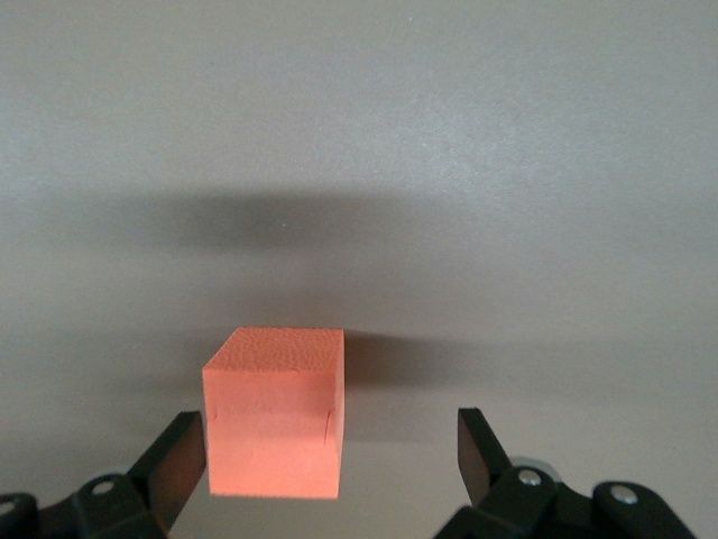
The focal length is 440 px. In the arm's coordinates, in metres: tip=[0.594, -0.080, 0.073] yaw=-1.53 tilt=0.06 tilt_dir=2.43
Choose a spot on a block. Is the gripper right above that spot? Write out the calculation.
Block: pixel (273, 381)
Going straight down, the gripper lands at: (334, 425)
Gap right in the image: about -0.022 m
Gap up in the image: about 0.018 m
Image right, in the arm's axes = (cos(yaw), sin(yaw)) = (cos(-1.53), sin(-1.53)) = (0.041, -0.999)
Image up, in the arm's axes = (-sin(yaw), cos(yaw)) = (0.999, 0.041)
Move = gap right * image right + gap up * image up = -0.022 * (0.041, -0.999) + 0.018 * (0.999, 0.041) = (0.017, 0.023) m
New position = tip + move = (0.594, -0.080) + (0.017, 0.023) = (0.611, -0.057) m
Length of the move = sqrt(0.017^2 + 0.023^2) = 0.029 m
Lined up (within 0.02 m)? 0.029 >= 0.02, so no
